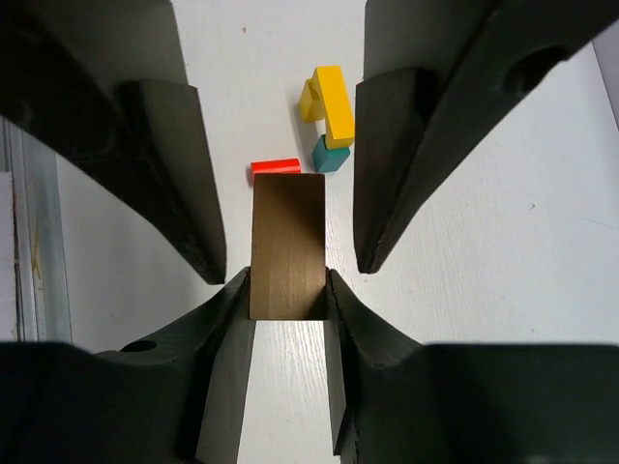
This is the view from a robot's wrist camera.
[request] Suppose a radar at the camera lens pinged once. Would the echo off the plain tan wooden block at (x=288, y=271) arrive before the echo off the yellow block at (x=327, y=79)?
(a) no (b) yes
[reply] (b)
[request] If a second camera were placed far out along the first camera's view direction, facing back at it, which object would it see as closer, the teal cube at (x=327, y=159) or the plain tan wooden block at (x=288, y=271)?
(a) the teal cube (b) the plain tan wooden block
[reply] (a)
